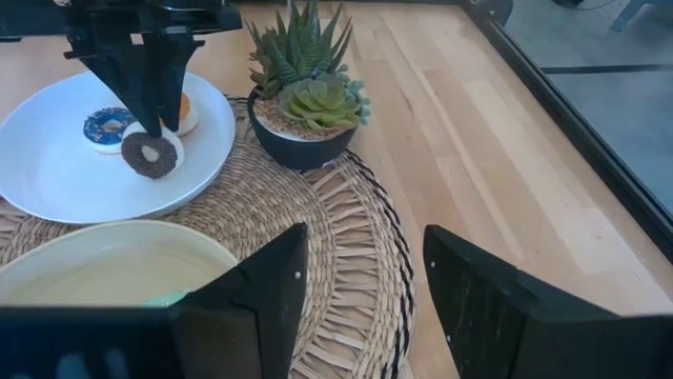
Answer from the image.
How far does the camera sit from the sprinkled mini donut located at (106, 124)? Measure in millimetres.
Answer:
Approx. 316 mm
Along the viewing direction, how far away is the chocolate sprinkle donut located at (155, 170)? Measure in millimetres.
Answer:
Approx. 298 mm
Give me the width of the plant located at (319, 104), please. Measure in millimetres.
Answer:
Approx. 67 mm
